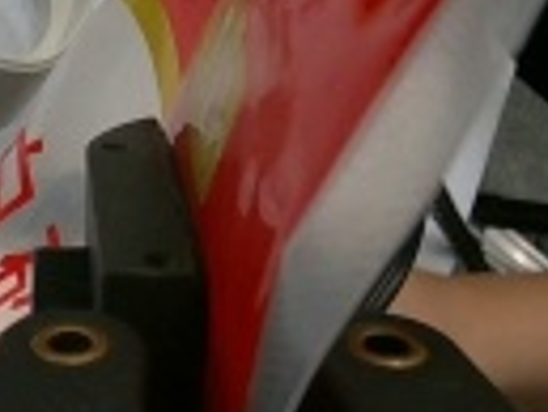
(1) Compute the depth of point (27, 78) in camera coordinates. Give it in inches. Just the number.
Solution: 9.6
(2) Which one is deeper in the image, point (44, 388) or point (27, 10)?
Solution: point (27, 10)
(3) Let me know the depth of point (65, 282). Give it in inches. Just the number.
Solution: 3.8
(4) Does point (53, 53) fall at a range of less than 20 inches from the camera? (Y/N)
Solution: Y
